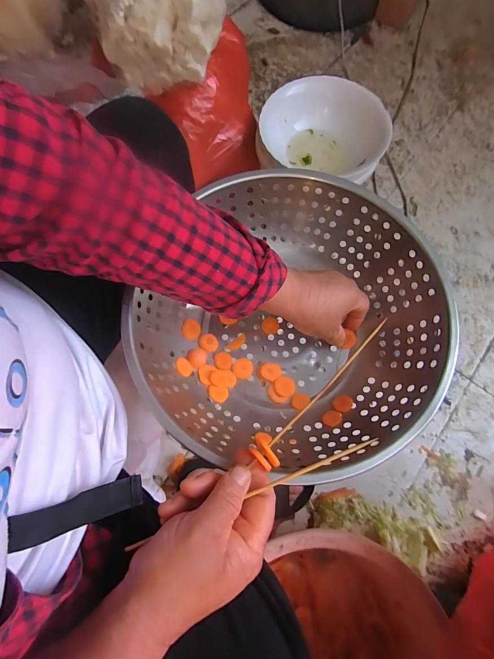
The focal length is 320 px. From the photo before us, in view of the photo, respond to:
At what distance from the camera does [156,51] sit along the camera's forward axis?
19.95 inches

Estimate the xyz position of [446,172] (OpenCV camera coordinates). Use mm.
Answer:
(535, -421, 861)

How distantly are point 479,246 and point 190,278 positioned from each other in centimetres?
83.3

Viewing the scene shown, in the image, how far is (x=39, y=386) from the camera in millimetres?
226

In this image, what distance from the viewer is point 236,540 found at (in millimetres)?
222

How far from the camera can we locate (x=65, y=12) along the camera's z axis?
808mm

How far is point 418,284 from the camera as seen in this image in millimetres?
364

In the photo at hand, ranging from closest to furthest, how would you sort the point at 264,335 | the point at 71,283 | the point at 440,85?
the point at 264,335, the point at 71,283, the point at 440,85

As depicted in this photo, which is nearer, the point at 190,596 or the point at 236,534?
the point at 190,596

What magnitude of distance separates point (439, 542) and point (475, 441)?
210mm

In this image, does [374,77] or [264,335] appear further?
[374,77]

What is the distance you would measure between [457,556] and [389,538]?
0.126 m

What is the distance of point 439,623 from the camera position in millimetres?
418

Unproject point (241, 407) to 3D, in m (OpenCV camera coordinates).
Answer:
(-0.006, 0.093, 0.384)

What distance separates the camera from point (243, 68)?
2.115 feet

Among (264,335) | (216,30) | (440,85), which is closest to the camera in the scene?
(264,335)

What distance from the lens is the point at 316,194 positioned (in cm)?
39.3

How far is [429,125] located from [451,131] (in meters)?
0.062

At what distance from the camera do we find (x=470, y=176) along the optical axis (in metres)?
0.853

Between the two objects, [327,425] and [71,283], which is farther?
[71,283]

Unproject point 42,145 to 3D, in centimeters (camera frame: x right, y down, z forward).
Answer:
(-11.3, -10.2, 17.7)

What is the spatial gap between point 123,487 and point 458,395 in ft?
2.320

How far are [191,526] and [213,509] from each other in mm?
17
